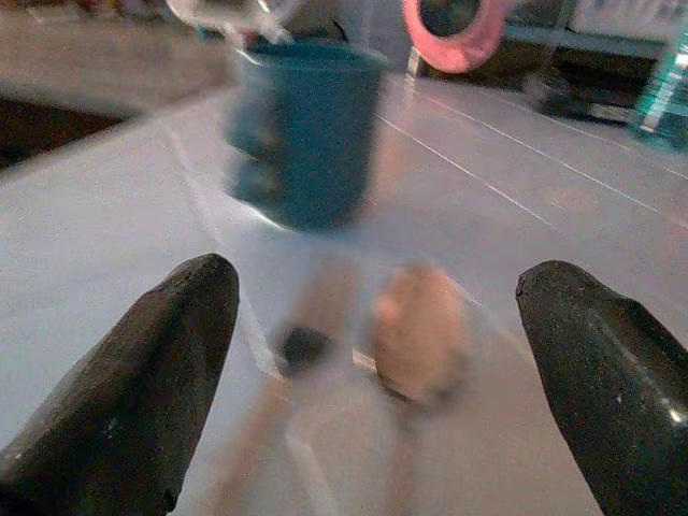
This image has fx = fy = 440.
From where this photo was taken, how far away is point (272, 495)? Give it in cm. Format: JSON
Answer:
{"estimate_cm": 11.8}
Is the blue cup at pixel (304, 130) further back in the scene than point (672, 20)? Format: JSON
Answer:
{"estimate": false}
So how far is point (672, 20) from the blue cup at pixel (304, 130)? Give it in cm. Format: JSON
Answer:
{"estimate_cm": 57.5}
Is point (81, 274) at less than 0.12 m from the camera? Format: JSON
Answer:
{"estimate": false}
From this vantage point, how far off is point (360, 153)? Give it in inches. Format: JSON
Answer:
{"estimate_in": 8.4}
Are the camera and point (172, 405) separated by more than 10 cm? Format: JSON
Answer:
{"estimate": false}
